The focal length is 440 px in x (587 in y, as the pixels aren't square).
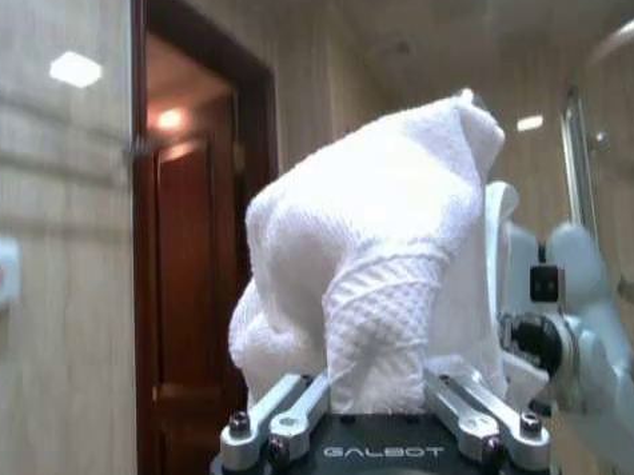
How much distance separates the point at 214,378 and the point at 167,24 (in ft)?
3.910

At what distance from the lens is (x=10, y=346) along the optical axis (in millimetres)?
1064

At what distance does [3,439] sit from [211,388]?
1.107 metres

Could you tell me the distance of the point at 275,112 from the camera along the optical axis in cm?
212.7

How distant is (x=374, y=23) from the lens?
2240mm

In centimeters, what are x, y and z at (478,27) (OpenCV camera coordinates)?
(90.0, -87.8, 231.3)

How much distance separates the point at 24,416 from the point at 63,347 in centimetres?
14.4

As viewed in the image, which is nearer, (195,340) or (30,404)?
(30,404)

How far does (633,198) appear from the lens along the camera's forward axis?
228.5 cm

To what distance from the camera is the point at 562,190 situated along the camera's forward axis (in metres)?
2.468

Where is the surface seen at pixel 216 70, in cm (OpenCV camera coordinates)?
(-44.6, -56.8, 196.5)

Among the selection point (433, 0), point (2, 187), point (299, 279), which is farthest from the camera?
point (433, 0)

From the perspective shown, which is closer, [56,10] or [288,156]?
[56,10]

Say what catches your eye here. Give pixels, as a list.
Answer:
- towel (378, 270)

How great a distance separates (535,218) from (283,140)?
156.9 centimetres

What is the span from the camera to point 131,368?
4.377 ft

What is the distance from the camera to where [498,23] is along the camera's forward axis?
2.289 meters

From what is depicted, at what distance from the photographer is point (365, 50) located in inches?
95.95
